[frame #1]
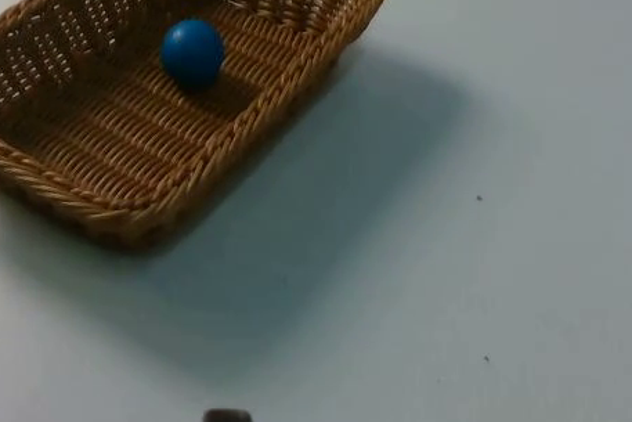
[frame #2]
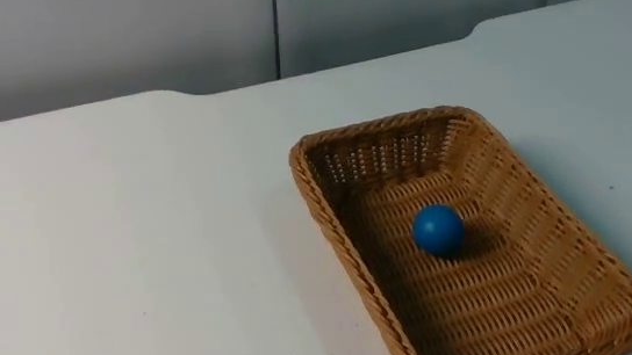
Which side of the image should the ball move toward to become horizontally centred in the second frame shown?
left
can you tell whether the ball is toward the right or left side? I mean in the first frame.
left
